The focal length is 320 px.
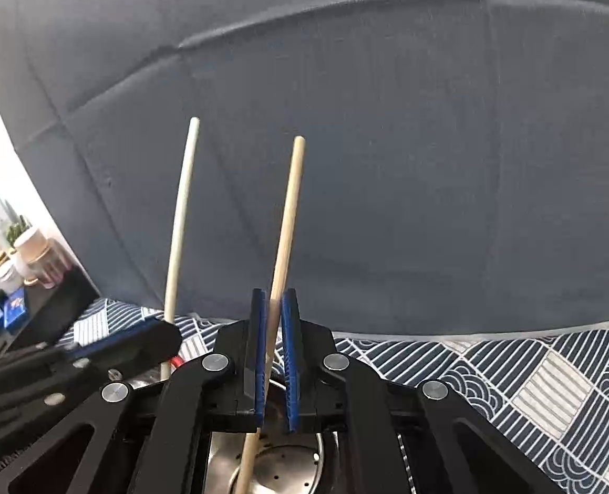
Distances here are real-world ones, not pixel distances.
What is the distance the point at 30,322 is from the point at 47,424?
0.490 m

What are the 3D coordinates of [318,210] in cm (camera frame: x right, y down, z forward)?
(1.1, -2.8, 25.3)

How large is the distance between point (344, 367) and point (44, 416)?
0.286 feet

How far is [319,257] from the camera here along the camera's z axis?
0.942ft

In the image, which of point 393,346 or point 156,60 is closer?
point 156,60

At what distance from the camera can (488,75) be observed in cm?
15.2

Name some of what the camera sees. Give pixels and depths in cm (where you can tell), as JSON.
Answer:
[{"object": "cluttered shelf", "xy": [4, 274], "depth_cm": 42.6}, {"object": "tan chopstick", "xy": [287, 228]}, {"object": "blue patterned tablecloth", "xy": [583, 385]}, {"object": "holder", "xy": [294, 469], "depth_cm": 23.5}]

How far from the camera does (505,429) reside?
0.223 m

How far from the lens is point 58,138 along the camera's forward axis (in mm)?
282

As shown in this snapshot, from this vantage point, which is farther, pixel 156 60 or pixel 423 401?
pixel 156 60

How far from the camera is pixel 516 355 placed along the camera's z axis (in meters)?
0.274

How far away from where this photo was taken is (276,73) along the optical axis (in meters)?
0.188

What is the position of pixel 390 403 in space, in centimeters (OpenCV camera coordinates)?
(2.3, 4.0, 7.4)

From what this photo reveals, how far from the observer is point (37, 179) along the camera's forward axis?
1.158 ft

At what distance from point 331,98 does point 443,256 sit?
0.153 meters

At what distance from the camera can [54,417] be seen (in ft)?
0.205

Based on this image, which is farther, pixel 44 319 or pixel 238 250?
pixel 44 319

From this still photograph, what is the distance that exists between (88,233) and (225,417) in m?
0.435
